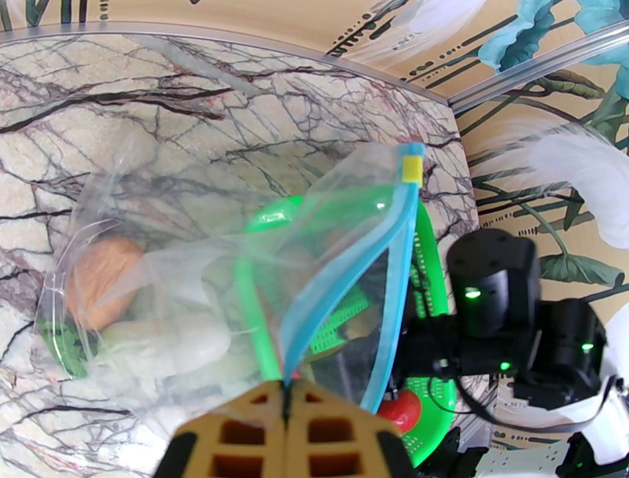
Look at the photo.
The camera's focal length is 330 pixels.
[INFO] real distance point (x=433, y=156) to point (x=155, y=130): 52.0 cm
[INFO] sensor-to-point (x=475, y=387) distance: 61.6 cm
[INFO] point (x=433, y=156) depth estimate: 60.9 cm
